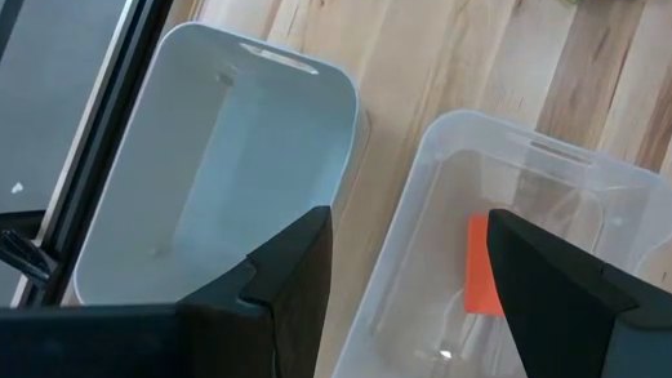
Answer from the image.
**The gripper should line up with the red-orange block located at column 483, row 303; which way should it move sideways?**
Right.

**Which vertical direction in the frame moves the gripper toward the red-orange block located at column 483, row 303?**
Down.

**would the gripper's fingertips end up beyond the red-orange block located at column 483, row 303 after going 2.9 in forward?**
No.

